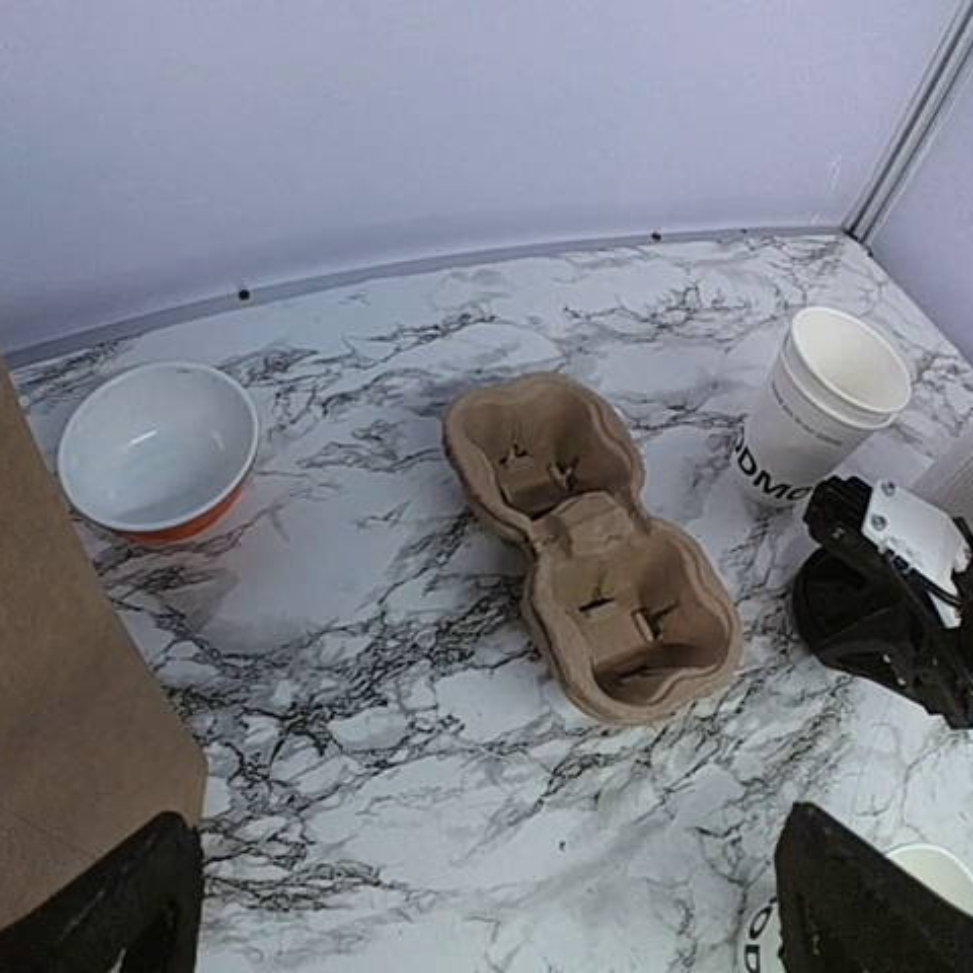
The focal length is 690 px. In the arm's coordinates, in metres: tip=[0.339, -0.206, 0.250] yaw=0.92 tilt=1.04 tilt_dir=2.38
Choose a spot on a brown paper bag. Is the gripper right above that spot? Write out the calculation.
Brown paper bag: at (3, 738)
Going straight down, the gripper lands at: (404, 892)
Gap right in the picture: about -0.110 m
Gap up in the picture: about 0.019 m
Picture right, in the arm's axes = (cos(yaw), sin(yaw)) = (cos(0.92), sin(0.92)) = (0.606, 0.796)
Picture up, in the arm's axes = (-sin(yaw), cos(yaw)) = (-0.796, 0.606)
Move = gap right * picture right + gap up * picture up = -0.110 * (0.606, 0.796) + 0.019 * (-0.796, 0.606) = (-0.082, -0.076) m
Target = tip + move = (0.339, -0.206) + (-0.082, -0.076) = (0.257, -0.282) m
Length of the move = sqrt((-0.082)^2 + (-0.076)^2) = 0.112 m
Lined up (within 0.02 m)? 0.112 >= 0.02, so no
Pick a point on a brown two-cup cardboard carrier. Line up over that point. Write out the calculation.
Brown two-cup cardboard carrier: at (627, 609)
Going straight down, the gripper lands at: (404, 892)
Gap right in the picture: about 0.121 m
Gap up in the picture: about 0.153 m
Picture right, in the arm's axes = (cos(yaw), sin(yaw)) = (cos(0.92), sin(0.92)) = (0.606, 0.796)
Picture up, in the arm's axes = (-sin(yaw), cos(yaw)) = (-0.796, 0.606)
Move = gap right * picture right + gap up * picture up = 0.121 * (0.606, 0.796) + 0.153 * (-0.796, 0.606) = (-0.048, 0.189) m
Target = tip + move = (0.339, -0.206) + (-0.048, 0.189) = (0.291, -0.017) m
Length of the move = sqrt((-0.048)^2 + 0.189^2) = 0.195 m
Lined up before moving (within 0.02 m)? 0.195 >= 0.02, so no
